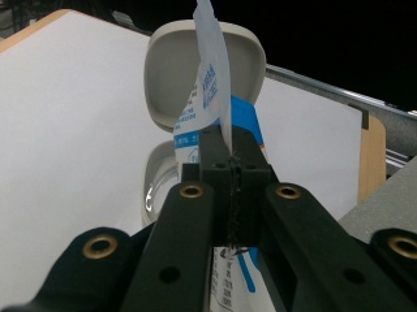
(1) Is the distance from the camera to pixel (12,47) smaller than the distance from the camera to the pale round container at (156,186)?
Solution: No.
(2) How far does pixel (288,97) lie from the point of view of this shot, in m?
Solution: 0.419 m.
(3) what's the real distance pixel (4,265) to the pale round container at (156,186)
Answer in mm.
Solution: 154 mm.
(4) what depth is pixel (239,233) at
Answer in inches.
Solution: 3.5 in.
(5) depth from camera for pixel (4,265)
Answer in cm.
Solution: 22.9 cm.
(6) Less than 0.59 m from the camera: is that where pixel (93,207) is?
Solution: Yes.
